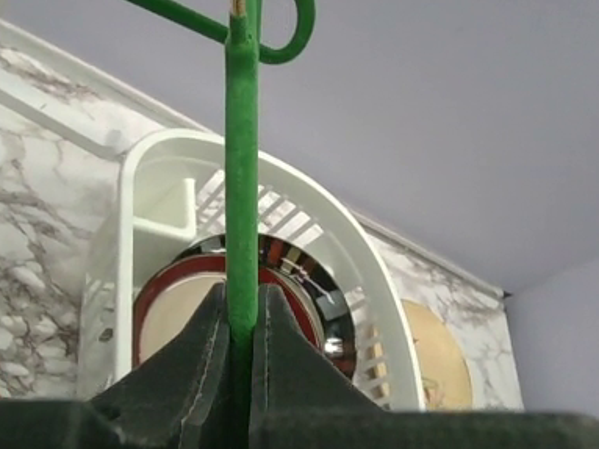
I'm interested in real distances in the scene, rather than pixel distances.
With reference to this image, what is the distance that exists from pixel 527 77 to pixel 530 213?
0.922 ft

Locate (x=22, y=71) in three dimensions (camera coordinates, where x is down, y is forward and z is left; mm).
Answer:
(-179, 699, 324)

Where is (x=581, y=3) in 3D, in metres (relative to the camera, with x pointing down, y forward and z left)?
(-0.247, 0.694, -0.315)

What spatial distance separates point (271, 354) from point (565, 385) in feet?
3.51

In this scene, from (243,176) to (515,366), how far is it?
41.58 inches

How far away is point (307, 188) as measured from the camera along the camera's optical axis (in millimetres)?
670

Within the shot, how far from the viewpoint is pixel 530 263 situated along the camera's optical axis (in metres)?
1.10

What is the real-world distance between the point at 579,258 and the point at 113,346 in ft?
2.91

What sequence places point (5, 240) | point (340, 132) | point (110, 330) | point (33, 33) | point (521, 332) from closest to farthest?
point (110, 330), point (5, 240), point (33, 33), point (340, 132), point (521, 332)

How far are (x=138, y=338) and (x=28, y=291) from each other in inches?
5.03

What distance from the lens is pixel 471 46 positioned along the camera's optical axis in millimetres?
742

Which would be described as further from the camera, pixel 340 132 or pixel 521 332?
pixel 521 332

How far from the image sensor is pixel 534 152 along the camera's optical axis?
2.883ft

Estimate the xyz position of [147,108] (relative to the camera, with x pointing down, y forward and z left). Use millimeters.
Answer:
(-154, 806, 202)

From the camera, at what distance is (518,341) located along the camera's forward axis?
3.744ft

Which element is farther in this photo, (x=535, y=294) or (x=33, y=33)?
(x=535, y=294)

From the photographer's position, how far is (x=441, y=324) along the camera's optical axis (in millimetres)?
958

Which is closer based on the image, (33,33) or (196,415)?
(196,415)

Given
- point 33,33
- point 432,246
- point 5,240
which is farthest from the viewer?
point 432,246

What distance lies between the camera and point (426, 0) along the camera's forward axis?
0.70m

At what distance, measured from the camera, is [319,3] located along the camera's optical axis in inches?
27.64

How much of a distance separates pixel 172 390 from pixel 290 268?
57.7cm

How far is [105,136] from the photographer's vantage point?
71.1cm
